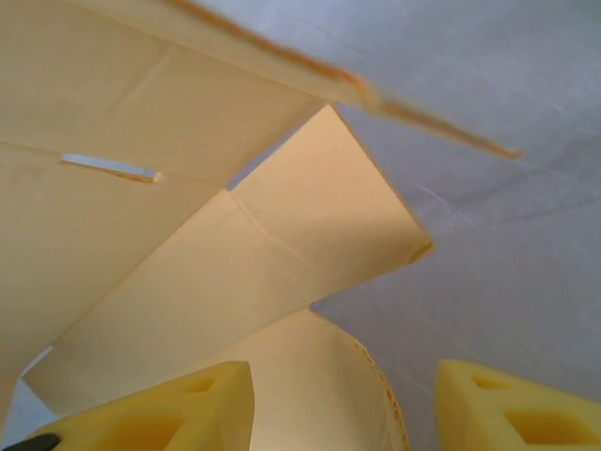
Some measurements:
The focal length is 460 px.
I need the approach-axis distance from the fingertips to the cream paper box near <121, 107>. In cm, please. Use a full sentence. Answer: In the pointing direction, the distance still to close between the jaws and the cream paper box near <121, 107> is 1 cm.
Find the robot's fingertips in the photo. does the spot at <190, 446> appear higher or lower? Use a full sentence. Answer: In the photo, the spot at <190, 446> appears lower than the robot's fingertips.
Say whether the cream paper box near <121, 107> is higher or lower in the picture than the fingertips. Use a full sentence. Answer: In the picture, the cream paper box near <121, 107> appears higher than the fingertips.
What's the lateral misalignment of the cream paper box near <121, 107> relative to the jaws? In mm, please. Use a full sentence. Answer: To line the gripper up with the cream paper box near <121, 107>, it needs to move 38 mm left.
